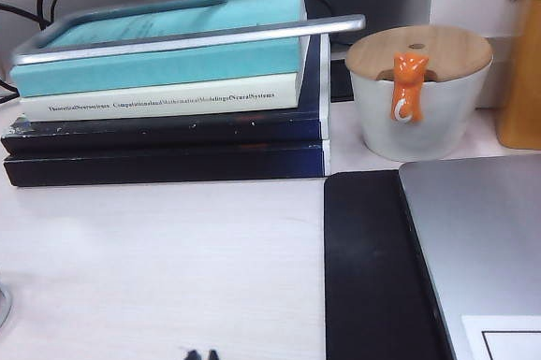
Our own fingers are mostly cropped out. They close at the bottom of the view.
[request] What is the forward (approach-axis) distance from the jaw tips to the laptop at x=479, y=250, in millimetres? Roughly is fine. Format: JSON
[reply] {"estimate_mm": 142}
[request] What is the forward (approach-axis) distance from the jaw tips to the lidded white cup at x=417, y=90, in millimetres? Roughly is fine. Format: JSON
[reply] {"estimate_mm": 228}
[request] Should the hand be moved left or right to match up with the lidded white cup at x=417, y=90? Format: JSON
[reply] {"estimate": "right"}
